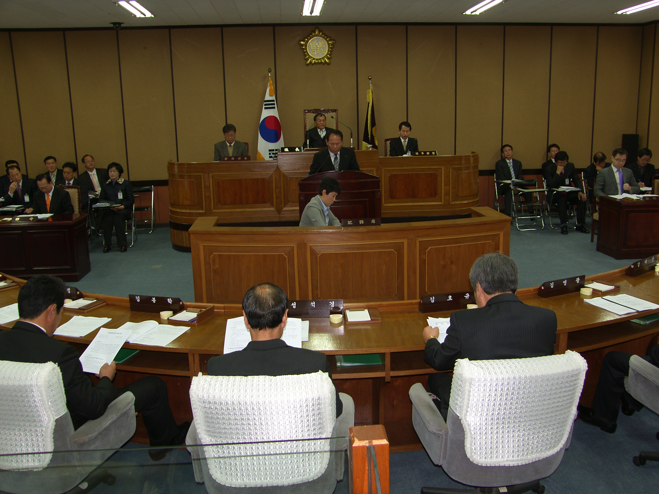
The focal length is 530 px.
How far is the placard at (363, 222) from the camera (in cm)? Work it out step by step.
Edge pixels: (341, 223), (381, 221)
Real span ~ 39.2 cm
Apparent span = sqrt((381 - 341)**2 + (223 - 221)**2) = 40 px
Depth = focal length * real span / apparent span = 530 * 39.2 / 40 = 519.4 cm
